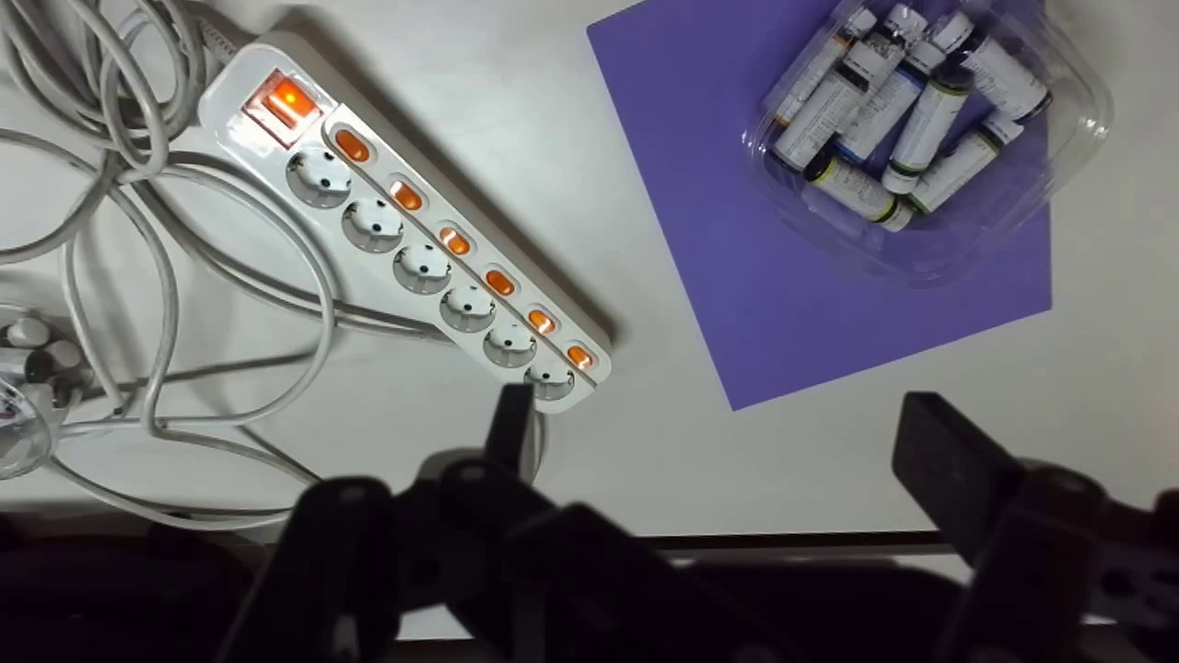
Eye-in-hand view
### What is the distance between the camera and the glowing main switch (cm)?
~39.5 cm

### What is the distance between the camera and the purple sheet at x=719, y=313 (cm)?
~52.8 cm

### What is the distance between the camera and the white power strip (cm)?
~43.9 cm

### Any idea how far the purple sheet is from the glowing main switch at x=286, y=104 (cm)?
~33.0 cm

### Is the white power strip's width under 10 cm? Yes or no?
yes

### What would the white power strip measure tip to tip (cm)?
~31.7 cm

